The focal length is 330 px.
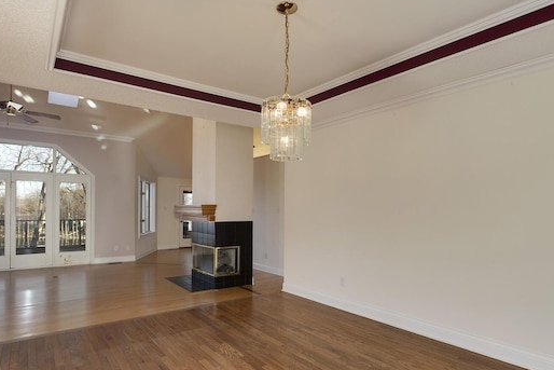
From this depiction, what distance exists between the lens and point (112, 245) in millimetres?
8078

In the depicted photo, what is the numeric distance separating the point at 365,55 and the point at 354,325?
297 cm

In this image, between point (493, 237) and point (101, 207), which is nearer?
point (493, 237)

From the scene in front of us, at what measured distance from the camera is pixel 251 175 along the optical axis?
6266 millimetres

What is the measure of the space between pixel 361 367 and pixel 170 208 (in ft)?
30.4

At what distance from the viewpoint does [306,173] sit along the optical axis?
16.8 feet

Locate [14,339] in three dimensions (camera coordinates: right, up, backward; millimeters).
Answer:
(-2711, -1595, -3310)

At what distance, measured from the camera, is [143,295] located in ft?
16.7

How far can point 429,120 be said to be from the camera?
3620 millimetres

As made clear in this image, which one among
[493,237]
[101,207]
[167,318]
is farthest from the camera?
[101,207]

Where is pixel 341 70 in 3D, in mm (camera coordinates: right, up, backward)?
(692, 1227, -3607)

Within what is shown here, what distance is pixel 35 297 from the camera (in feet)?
16.0

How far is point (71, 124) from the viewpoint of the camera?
729 centimetres

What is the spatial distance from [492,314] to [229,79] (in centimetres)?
361

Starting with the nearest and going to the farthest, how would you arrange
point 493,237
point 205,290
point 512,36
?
point 512,36, point 493,237, point 205,290

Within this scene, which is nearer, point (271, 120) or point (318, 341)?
point (271, 120)

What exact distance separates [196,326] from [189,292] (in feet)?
5.18

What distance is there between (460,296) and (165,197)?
31.0 ft

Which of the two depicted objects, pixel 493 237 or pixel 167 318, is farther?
pixel 167 318

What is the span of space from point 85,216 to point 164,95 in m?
5.47

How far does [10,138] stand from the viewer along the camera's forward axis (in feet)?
23.2

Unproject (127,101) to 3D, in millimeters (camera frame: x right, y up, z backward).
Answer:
(-1783, 983, -3983)

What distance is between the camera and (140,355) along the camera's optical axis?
2.97m
